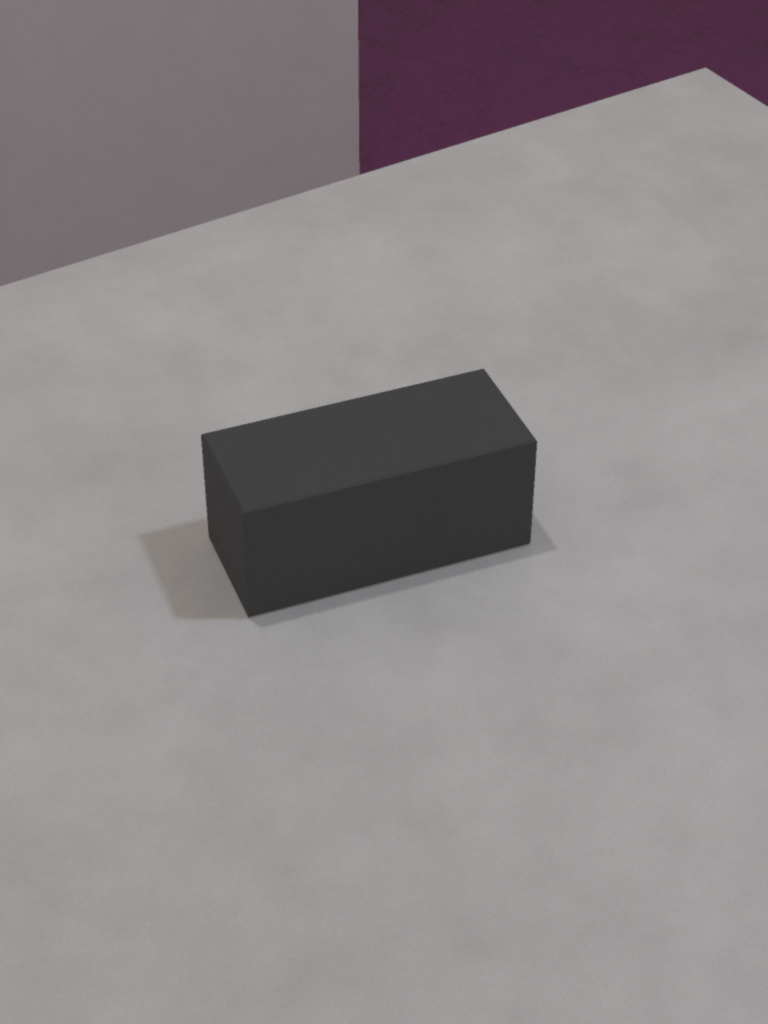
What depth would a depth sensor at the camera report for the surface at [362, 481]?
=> 628 mm
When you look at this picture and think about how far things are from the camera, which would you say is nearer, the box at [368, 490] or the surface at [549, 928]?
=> the surface at [549, 928]
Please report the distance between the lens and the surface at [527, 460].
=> 650 mm
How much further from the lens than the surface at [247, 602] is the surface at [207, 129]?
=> 1176 mm
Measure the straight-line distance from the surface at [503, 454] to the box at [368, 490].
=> 49 mm
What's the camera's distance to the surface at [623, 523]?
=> 685 mm
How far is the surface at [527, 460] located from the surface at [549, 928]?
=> 170 mm
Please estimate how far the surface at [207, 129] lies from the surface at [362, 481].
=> 1251 mm
